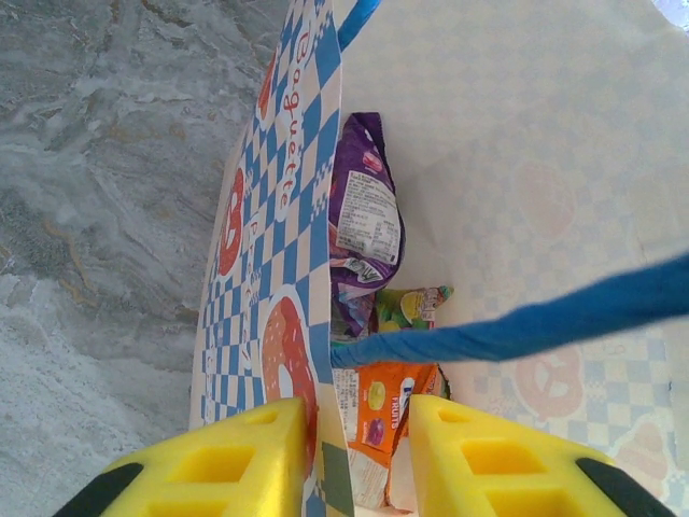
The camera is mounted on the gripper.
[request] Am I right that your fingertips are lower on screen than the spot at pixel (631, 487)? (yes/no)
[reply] no
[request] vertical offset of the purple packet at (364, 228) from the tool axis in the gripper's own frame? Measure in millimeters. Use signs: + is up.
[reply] -39
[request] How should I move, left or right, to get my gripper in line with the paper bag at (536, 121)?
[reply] right
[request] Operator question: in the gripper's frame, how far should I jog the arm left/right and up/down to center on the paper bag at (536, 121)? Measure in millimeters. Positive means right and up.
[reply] (111, 37)
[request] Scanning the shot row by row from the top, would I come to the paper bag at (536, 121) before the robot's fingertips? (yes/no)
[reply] yes
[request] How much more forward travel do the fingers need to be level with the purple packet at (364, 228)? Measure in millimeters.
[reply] 214
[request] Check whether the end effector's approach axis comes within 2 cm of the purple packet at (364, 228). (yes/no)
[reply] no
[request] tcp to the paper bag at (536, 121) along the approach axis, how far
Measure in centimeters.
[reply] 20.0
